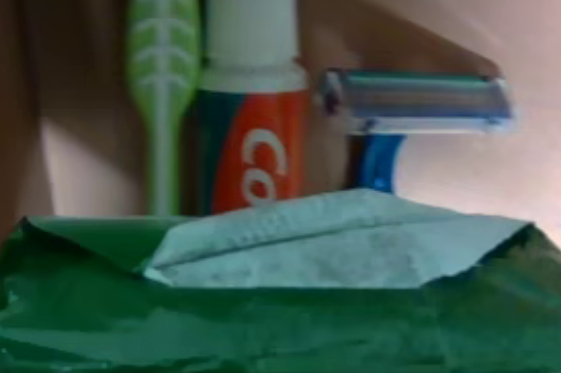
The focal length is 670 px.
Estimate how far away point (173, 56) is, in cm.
11.6
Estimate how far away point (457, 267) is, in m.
0.057
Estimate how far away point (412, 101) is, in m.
0.125
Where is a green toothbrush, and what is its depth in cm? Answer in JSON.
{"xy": [164, 62], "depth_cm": 11.6}
